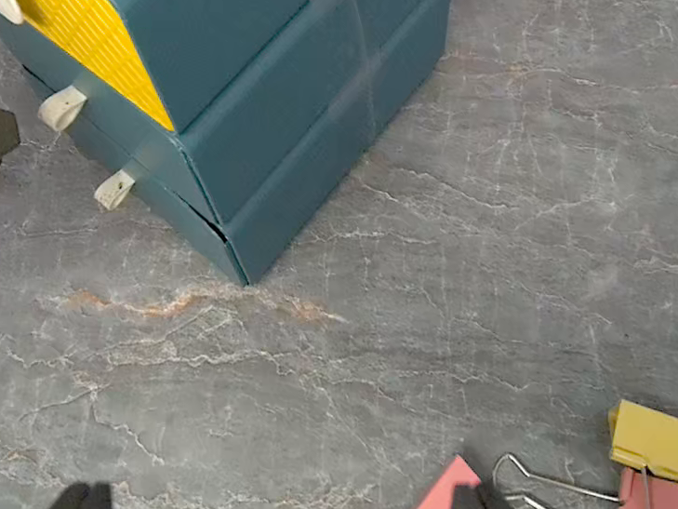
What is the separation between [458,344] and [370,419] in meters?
0.061

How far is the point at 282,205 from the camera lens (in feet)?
1.118

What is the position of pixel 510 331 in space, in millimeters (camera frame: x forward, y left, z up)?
(363, -92, -37)

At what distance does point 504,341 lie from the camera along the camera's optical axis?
361mm

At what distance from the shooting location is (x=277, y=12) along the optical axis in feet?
0.790

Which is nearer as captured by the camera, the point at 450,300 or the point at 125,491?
the point at 125,491

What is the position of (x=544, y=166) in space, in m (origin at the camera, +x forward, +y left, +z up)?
(0.401, -0.126, 0.054)

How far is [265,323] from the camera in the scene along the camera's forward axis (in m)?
0.371

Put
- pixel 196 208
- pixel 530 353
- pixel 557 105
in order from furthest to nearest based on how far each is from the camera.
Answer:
pixel 557 105, pixel 530 353, pixel 196 208

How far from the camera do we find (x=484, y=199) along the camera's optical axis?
1.296ft

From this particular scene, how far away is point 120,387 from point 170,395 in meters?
0.031

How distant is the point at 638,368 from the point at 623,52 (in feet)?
0.662

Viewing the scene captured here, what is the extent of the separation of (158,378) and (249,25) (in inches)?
8.18

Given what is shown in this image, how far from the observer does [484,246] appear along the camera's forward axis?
1.254ft

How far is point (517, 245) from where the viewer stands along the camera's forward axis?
0.382m

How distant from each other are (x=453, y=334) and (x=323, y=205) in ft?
0.349

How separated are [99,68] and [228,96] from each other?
5.2 cm

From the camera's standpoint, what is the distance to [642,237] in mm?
380

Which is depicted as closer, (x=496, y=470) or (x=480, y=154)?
(x=496, y=470)

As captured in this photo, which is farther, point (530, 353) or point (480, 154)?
point (480, 154)

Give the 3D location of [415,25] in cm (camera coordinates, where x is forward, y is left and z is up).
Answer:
(36.3, -4.4, 12.7)

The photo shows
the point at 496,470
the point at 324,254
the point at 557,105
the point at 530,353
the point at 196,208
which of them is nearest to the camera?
the point at 196,208

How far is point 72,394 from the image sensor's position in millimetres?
360
